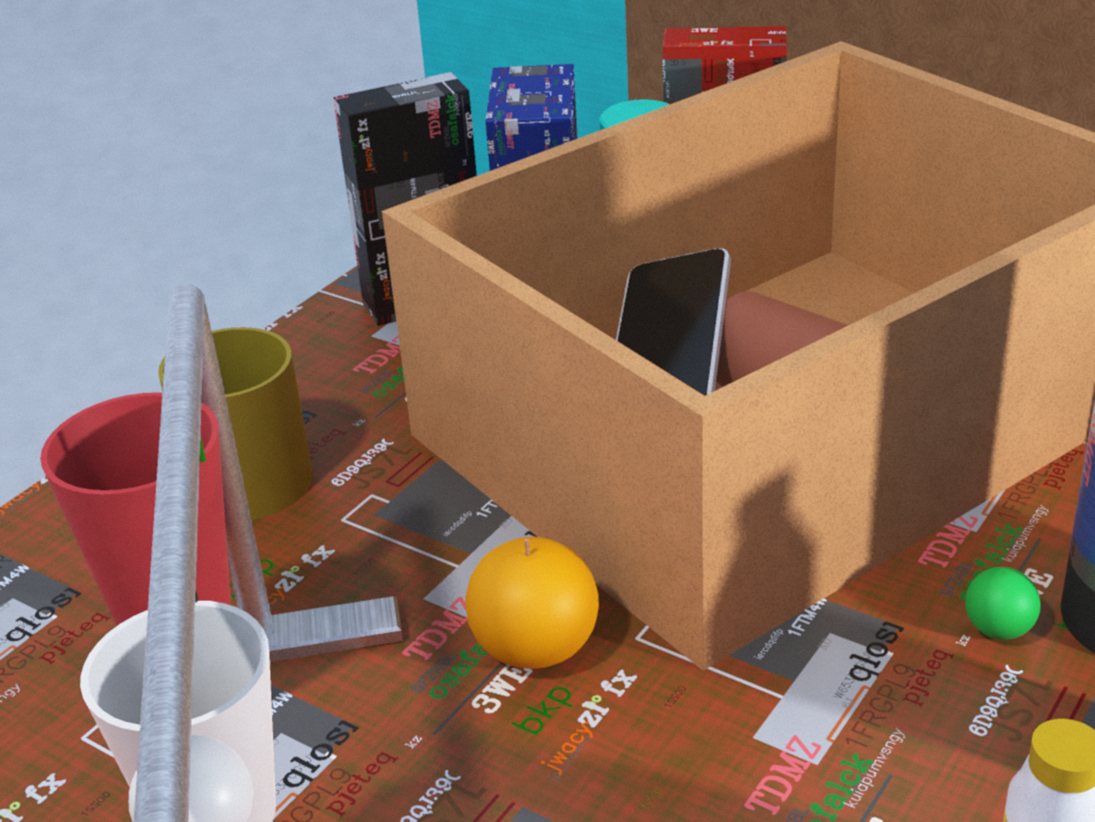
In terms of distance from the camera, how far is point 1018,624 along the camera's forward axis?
0.844 metres

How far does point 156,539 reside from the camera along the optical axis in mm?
599

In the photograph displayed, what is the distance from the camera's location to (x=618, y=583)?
0.902m

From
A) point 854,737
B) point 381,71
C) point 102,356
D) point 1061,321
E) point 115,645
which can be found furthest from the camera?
point 381,71

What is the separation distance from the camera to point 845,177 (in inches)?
46.82

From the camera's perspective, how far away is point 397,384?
1.118 meters

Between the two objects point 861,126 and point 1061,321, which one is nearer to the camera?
point 1061,321

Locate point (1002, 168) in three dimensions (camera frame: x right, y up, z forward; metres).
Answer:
(0.309, 0.165, 1.060)

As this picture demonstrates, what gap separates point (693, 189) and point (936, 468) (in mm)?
299

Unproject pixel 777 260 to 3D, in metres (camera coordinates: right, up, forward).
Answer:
(0.177, 0.116, 1.200)

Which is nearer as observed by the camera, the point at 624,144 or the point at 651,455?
the point at 651,455

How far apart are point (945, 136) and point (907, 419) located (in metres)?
0.301

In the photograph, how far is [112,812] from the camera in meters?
0.800

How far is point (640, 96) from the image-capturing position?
1575 mm

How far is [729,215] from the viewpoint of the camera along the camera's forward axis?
3.755ft

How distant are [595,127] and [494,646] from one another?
1.544 metres

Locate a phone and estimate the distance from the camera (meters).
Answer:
[678,315], 1.028 meters

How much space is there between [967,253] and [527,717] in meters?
0.501
